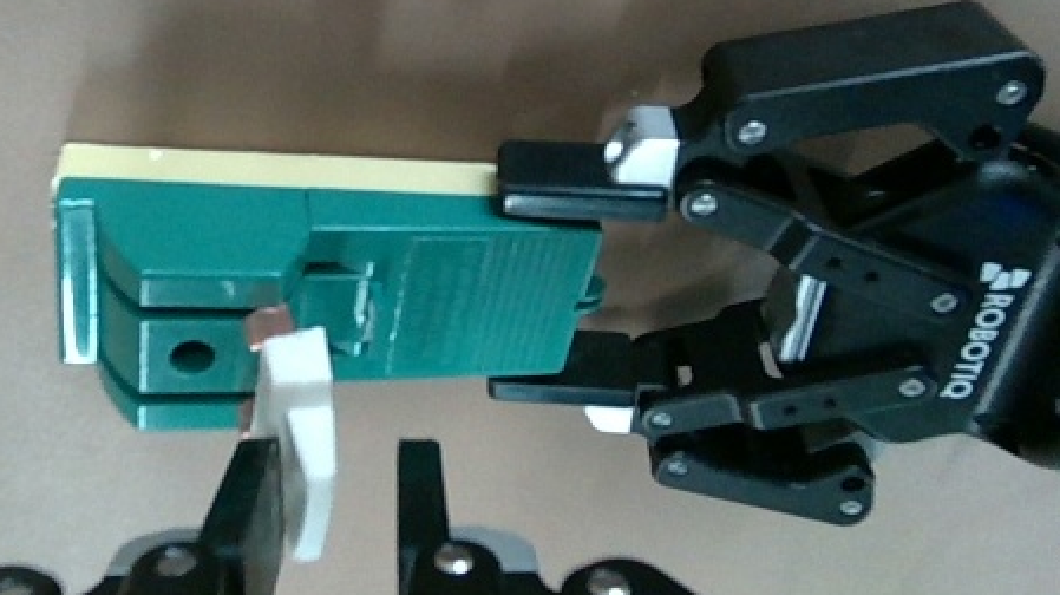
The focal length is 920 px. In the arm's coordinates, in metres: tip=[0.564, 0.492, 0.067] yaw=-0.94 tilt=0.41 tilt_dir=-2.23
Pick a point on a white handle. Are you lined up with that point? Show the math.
White handle: at (303, 437)
Where the gripper would land: (324, 344)
Offset right in the image ~ -0.005 m
Offset up in the image ~ 0.019 m (as if seen from straight overhead; perspective puts the point's pixel below the landing spot)
Image right, in the arm's axes = (cos(yaw), sin(yaw)) = (cos(-0.94), sin(-0.94)) = (0.590, -0.808)
Image up, in the arm's axes = (-sin(yaw), cos(yaw)) = (0.808, 0.590)
Move = offset right * image right + offset up * image up = -0.005 * (0.590, -0.808) + 0.019 * (0.808, 0.590) = (0.012, 0.015) m
Target = tip + move = (0.564, 0.492) + (0.012, 0.015) = (0.576, 0.507) m
Distance to move = sqrt(0.012**2 + 0.015**2) = 0.019 m
Lined up (within 0.02 m)? 0.019 < 0.02, so yes
